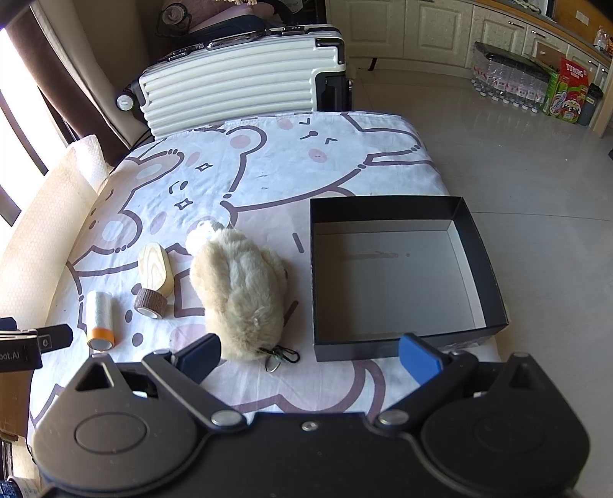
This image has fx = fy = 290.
estimated width of the fluffy beige plush toy ... 10.4 cm
the open black cardboard box depth value ... 33.9 cm
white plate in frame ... False
